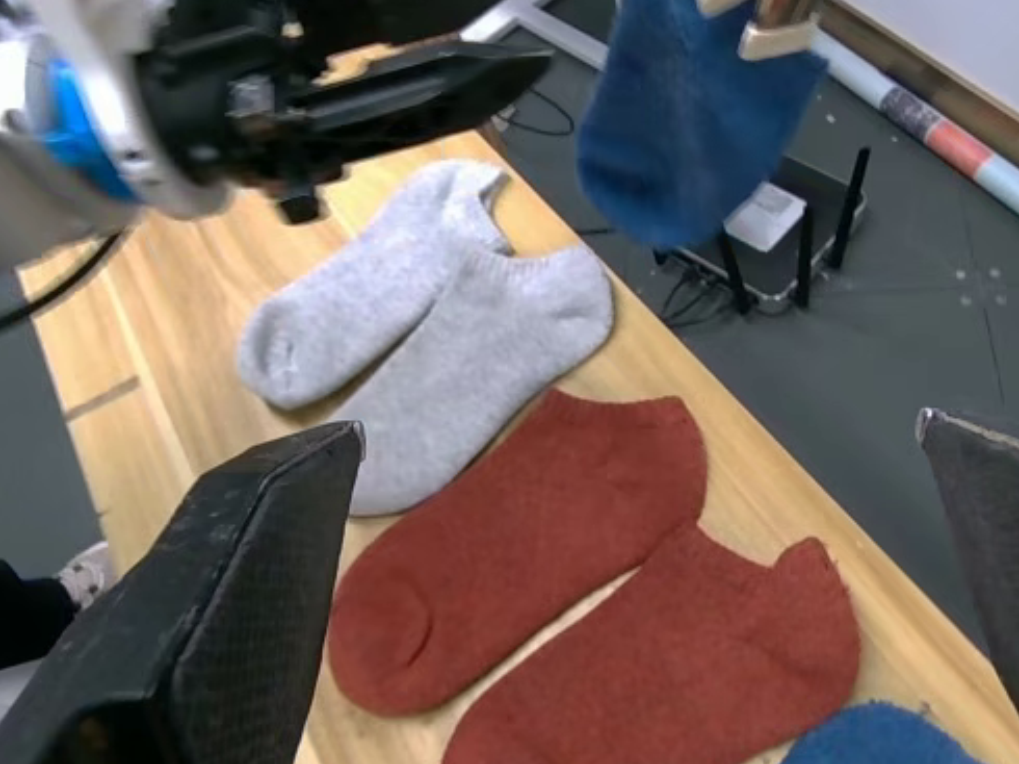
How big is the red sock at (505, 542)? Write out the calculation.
True size ≈ 20.1 cm
Edges: (332, 669), (688, 409)
Size in the image = √((688 - 332)² + (669 - 409)²) = 441 px
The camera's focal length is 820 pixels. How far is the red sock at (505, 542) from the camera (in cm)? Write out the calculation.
Distance from the camera = focal length · true size / size in the image = 820 · 20.1 / 441 = 37.4 cm
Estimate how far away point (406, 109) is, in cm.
23.3
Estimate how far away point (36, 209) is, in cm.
24.3
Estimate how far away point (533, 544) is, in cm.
37.8
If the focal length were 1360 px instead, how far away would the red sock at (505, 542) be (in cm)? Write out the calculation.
Distance from the camera = focal length · true size / size in the image = 1360 · 20.1 / 441 = 62.0 cm
